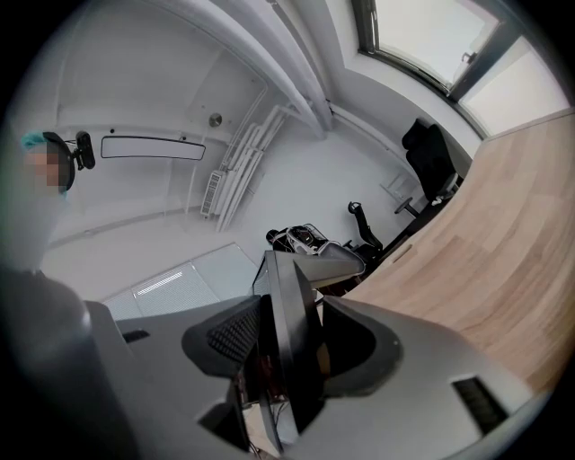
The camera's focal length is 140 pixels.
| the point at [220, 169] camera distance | 2225 millimeters. |
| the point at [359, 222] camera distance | 1744 millimeters. |
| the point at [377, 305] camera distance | 388 millimeters. |
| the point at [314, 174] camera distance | 2142 millimeters. |
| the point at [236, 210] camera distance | 3067 millimeters. |
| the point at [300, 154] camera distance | 2171 millimeters. |
